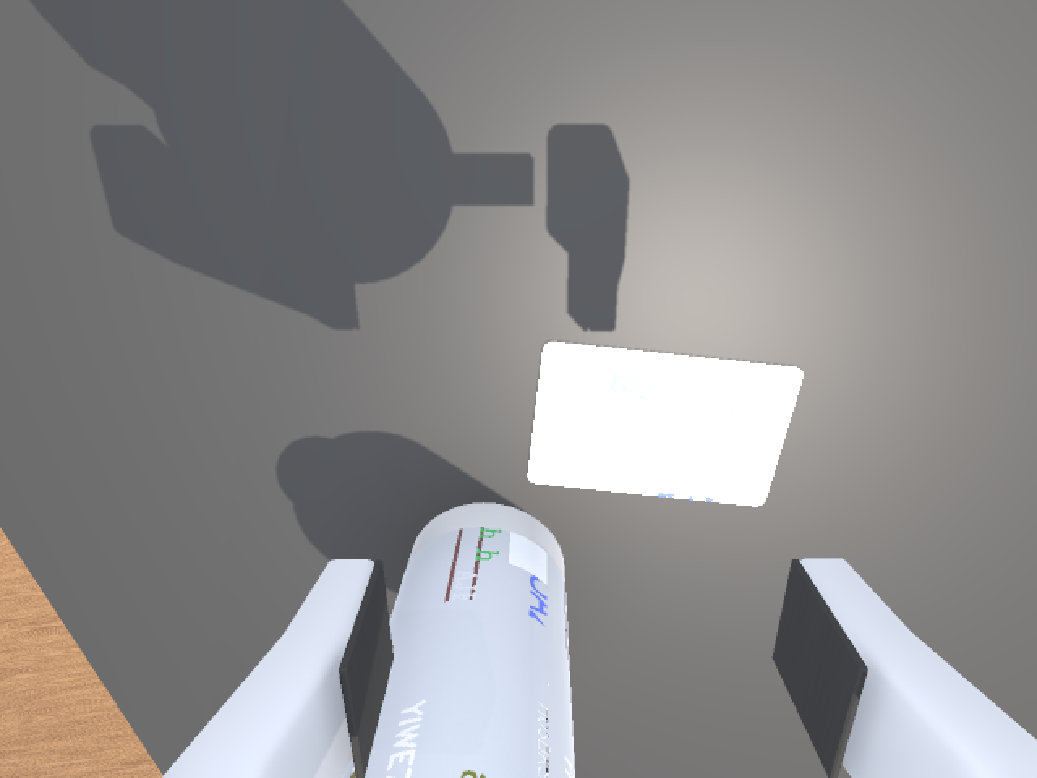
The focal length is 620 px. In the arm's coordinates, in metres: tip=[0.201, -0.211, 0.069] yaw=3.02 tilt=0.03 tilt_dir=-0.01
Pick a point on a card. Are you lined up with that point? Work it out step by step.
Card: at (660, 423)
Going straight down, the gripper lands at: (564, 377)
Error right in the picture ≈ 0.033 m
Error up in the picture ≈ -0.017 m
Picture right, in the arm's axes = (cos(yaw), sin(yaw)) = (cos(3.02), sin(3.02)) = (-0.993, 0.121)
Picture up, in the arm's axes = (-sin(yaw), cos(yaw)) = (-0.121, -0.993)
Move = error right * picture right + error up * picture up = 0.033 * (-0.993, 0.121) + (-0.017) * (-0.121, -0.993) = (-0.031, 0.021) m
New position = tip + move = (0.201, -0.211) + (-0.031, 0.021) = (0.170, -0.190) m
Length of the move = sqrt((-0.031)^2 + 0.021^2) = 0.037 m
Lined up (within 0.02 m)? 0.037 >= 0.02, so no
